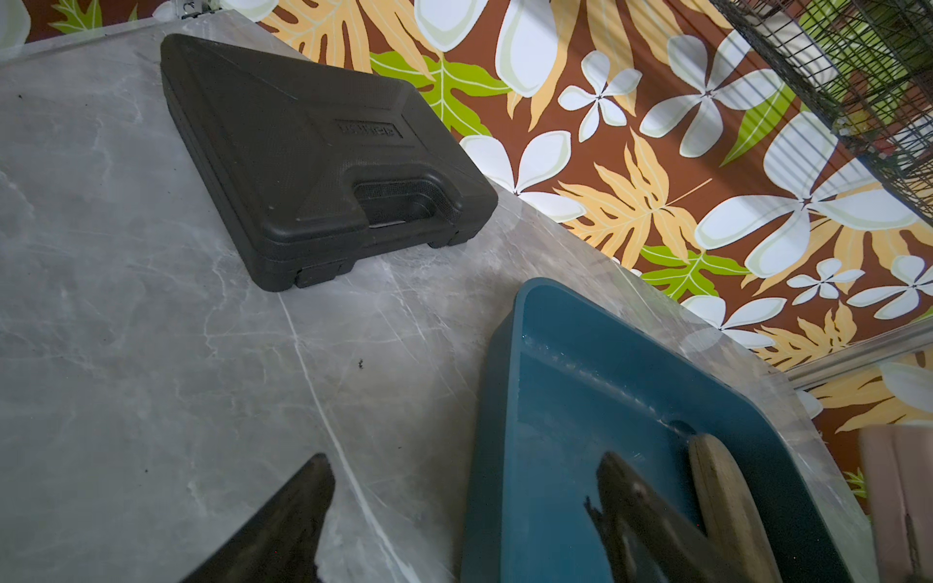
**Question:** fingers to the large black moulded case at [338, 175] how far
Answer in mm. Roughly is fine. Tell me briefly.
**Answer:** Roughly 209 mm.

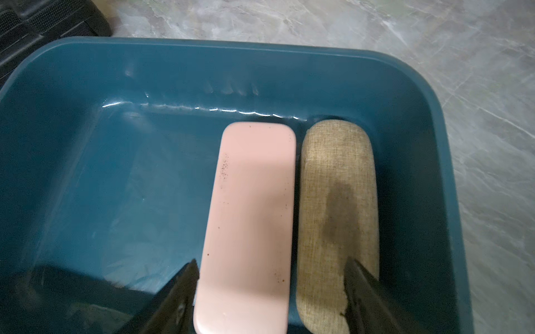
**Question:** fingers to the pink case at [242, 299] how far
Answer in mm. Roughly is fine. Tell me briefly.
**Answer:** Roughly 59 mm.

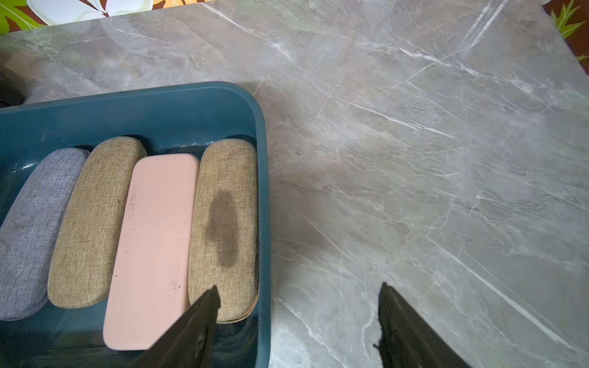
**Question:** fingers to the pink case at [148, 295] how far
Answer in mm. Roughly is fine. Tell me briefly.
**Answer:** Roughly 154 mm.

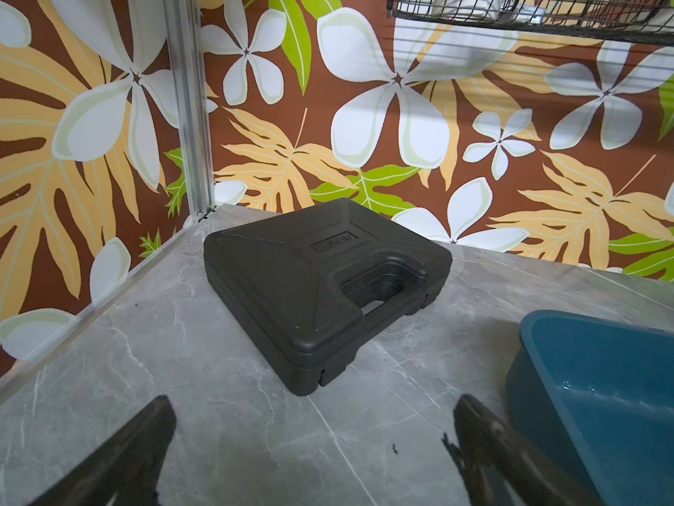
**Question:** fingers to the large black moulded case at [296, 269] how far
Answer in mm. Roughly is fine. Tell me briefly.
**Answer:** Roughly 183 mm.

